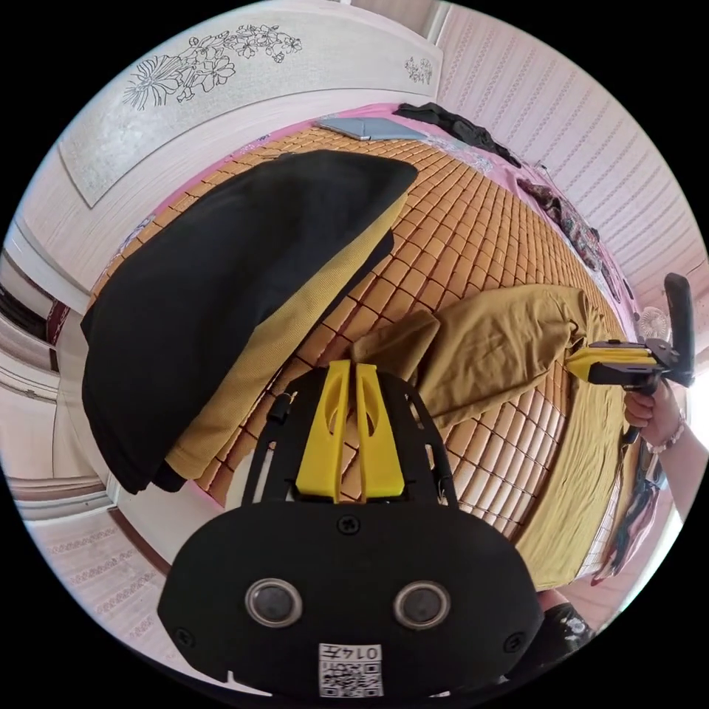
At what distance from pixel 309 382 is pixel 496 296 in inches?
9.96

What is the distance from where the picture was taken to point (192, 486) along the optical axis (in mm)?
136

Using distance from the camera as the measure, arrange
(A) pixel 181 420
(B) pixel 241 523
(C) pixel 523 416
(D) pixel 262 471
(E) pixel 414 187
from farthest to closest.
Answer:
1. (E) pixel 414 187
2. (C) pixel 523 416
3. (A) pixel 181 420
4. (D) pixel 262 471
5. (B) pixel 241 523

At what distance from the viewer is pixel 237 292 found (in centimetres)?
10.8

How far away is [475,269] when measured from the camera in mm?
232

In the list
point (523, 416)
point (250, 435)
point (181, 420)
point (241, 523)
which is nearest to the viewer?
point (241, 523)

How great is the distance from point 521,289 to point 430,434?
0.970 ft

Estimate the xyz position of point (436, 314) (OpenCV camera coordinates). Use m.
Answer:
(0.081, -0.048, 0.200)

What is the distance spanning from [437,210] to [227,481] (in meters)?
0.425

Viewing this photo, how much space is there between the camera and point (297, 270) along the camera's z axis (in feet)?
0.373

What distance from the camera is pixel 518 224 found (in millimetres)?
297

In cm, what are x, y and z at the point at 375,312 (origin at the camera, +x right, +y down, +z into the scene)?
(1.8, -4.8, 19.4)

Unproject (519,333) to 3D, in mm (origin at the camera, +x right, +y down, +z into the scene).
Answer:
(207, -37, 215)

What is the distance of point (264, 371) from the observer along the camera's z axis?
13.2cm

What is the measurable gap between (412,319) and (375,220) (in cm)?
9.6

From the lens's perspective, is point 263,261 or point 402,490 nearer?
point 402,490

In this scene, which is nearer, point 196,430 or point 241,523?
point 241,523

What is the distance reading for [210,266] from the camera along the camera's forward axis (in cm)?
10.7

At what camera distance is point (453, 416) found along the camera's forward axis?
0.176 metres

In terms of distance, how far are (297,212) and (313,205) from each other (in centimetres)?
1.1

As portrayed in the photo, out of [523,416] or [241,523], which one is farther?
[523,416]

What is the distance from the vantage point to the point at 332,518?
0.047 meters

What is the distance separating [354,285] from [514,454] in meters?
0.244
